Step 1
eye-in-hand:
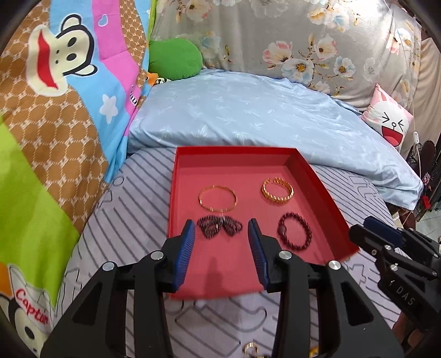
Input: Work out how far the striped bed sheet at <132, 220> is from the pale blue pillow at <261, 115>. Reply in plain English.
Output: The distance is about 43.3 centimeters.
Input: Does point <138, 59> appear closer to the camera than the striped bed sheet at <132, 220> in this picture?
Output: no
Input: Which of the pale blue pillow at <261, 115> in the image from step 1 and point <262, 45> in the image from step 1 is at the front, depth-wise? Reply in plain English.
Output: The pale blue pillow at <261, 115> in the image from step 1, by the look of it.
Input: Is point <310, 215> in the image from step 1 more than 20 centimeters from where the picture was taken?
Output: yes
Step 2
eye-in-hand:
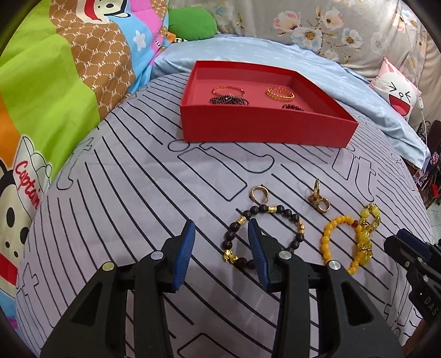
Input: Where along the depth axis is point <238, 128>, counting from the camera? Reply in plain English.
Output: Close to 18.2 centimeters.
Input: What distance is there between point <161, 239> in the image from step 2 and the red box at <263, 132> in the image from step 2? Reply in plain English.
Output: My estimate is 15.5 centimeters.
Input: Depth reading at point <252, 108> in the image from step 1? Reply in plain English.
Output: It's roughly 49.8 centimeters from the lens.
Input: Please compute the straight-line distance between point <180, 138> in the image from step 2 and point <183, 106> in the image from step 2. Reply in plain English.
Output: Best guess: 5.1 centimeters.
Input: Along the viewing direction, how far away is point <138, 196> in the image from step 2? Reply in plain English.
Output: Maybe 14.6 centimeters.
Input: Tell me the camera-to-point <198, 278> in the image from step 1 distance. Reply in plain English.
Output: Point <198, 278> in the image from step 1 sits about 17.9 centimeters away.
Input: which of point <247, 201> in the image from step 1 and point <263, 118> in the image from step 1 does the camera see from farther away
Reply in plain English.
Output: Point <263, 118> in the image from step 1 is the farther one.
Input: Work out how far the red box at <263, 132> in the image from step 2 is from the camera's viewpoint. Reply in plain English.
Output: Roughly 18.8 centimeters from the viewpoint.
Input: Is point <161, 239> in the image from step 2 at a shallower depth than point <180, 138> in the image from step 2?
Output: yes
